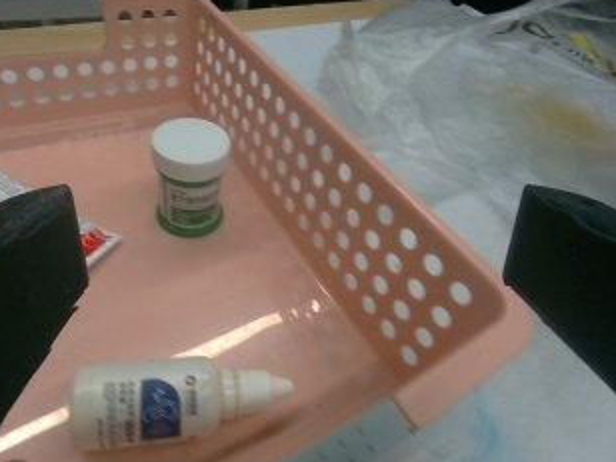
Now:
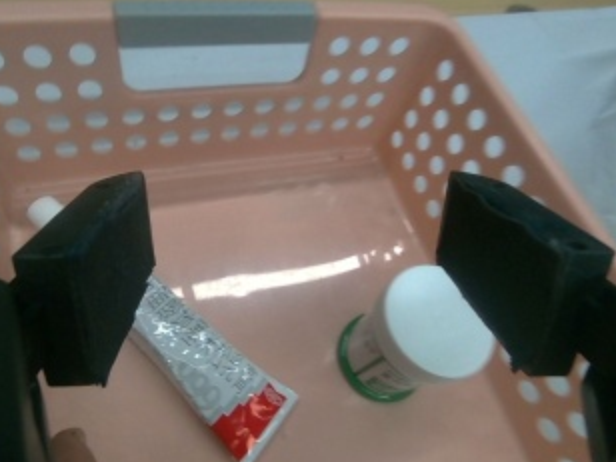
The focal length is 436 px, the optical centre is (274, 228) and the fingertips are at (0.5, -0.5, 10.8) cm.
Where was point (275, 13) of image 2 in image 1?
out of view
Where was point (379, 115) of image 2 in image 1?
[180, 74]
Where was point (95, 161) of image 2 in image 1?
out of view
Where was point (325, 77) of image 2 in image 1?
[124, 42]
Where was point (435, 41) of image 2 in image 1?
[192, 8]
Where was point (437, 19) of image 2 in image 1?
out of view
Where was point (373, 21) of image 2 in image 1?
out of view
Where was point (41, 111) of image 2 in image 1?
out of view
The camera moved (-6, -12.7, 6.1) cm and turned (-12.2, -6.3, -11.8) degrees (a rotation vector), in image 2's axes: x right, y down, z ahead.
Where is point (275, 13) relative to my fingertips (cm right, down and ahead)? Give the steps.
Same point in image 1: out of view, so can't triangulate
Estimated depth ≈ 16.9 cm
Right of the camera = (x − centre x) × depth / focal length = (275 − 274) × 16.9 / 436 = 0.0 cm
Down from the camera = (y − centre y) × depth / focal length = (13 − 228) × 16.9 / 436 = -8.3 cm
Offset = (right, down, depth) − fingertips = (0.0, -8.3, 16.9) − (0.5, -0.5, 10.8) = (-0.5, -7.8, 6.1) cm
Between the fingers? no
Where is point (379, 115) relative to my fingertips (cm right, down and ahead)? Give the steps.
Same point in image 1: (180, 74)
Lens distortion: small
Without the rotation = (180, 74) rotated by (12.2, 6.3, 11.8) degrees = (268, -50)
Parallax in y = -50 − 115 = -165 px
Pixels from centre = -50 − 228 = -278 px
Depth = (focal length × move down − pixels from centre × move ahead) / parallax = (436 × (-12.7) − (-278) × 6.1) / (-165) = (-5537.2 − (-1695.8)) / (-165) = -3841.4 / (-165) = 23.3 cm
Right of the camera = (x − centre x) × depth / focal length = (379 − 274) × 23.3 / 436 = 5.6 cm
Down from the camera = (y − centre y) × depth / focal length = (115 − 228) × 23.3 / 436 = -6.0 cm
Offset = (right, down, depth) − fingertips = (5.6, -6.0, 23.3) − (0.5, -0.5, 10.8) = (5.1, -5.5, 12.5) cm
Between the fingers? no
